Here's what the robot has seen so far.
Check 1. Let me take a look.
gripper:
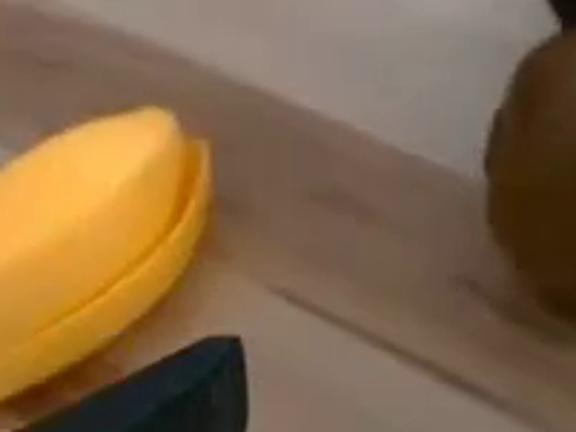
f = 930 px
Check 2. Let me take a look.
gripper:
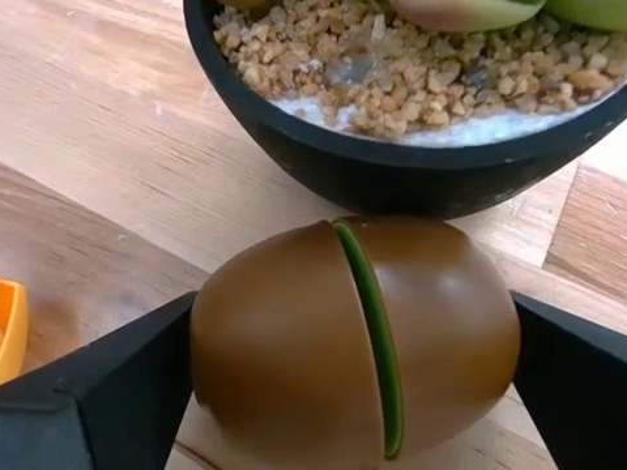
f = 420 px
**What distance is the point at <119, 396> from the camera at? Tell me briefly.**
It's 68 millimetres away.

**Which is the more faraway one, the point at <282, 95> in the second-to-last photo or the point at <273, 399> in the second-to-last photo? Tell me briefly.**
The point at <282, 95> in the second-to-last photo is the more distant one.

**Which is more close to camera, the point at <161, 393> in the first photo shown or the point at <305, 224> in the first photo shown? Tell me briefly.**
It's the point at <161, 393> in the first photo shown.

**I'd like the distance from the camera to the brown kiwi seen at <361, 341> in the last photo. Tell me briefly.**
Close to 72 millimetres.

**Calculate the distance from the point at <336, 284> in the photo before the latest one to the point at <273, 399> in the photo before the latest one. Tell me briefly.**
Just about 26 millimetres.

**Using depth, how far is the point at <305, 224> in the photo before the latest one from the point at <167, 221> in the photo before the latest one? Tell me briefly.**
Straight line: 28 millimetres.

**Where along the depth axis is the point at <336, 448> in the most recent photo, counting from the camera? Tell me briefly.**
I'd say 76 millimetres.

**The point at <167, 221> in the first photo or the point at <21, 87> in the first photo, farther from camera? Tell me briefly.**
I think the point at <21, 87> in the first photo.

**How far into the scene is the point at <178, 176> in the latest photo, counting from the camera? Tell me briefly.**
Roughly 141 millimetres from the viewpoint.

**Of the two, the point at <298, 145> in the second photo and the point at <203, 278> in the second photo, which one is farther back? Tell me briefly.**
Probably the point at <203, 278> in the second photo.

